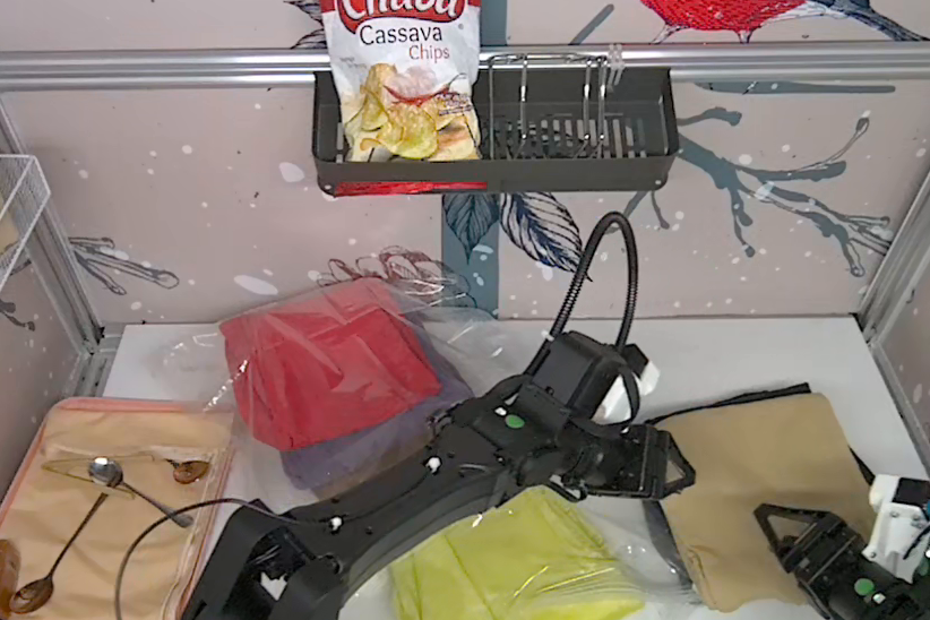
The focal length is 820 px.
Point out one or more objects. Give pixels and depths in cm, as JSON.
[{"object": "red Chuba cassava chips bag", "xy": [403, 10], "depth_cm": 83.3}, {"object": "metal spoon", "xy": [104, 470], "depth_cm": 104.6}]
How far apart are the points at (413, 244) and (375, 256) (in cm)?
5.9
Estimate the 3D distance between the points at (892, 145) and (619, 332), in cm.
58.2
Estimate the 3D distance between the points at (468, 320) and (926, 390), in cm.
65.1
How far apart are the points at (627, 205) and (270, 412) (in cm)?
57.0
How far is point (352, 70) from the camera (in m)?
0.871
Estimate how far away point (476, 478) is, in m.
0.617
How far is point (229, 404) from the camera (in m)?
1.063
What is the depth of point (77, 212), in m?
1.127
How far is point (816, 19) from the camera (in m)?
0.950
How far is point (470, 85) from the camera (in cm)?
87.1
